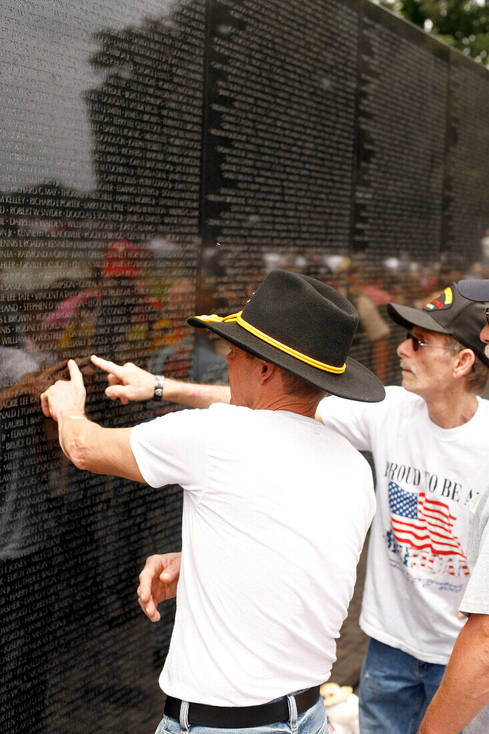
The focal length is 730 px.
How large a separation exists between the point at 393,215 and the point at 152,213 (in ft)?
7.13

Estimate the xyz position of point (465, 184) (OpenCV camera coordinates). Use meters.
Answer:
(1.63, -1.34, 5.39)

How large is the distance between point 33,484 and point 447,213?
376 centimetres

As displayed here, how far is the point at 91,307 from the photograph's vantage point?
2.52 m

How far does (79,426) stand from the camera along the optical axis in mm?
2062

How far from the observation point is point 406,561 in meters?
2.76

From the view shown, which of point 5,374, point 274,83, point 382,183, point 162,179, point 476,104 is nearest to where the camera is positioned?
point 5,374

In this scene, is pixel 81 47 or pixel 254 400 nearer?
pixel 254 400

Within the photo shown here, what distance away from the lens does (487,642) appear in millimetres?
1702

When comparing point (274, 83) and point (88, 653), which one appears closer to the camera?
point (88, 653)

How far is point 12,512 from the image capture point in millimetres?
2309

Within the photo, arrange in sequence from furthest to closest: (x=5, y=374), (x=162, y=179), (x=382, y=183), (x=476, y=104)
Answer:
1. (x=476, y=104)
2. (x=382, y=183)
3. (x=162, y=179)
4. (x=5, y=374)

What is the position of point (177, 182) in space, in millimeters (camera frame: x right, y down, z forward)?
(-261, -714, 2832)

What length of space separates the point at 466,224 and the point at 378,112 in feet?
5.20

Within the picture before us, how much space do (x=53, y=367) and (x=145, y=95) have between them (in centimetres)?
105

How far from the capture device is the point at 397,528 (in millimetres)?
2791

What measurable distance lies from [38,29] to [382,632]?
8.00 feet

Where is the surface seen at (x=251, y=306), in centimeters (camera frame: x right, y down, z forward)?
(2, -16, 193)

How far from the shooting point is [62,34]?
233 centimetres

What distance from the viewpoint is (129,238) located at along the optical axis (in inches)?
104

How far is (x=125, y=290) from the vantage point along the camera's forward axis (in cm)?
266

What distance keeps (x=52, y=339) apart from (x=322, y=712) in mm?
1385

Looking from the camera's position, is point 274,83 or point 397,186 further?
point 397,186
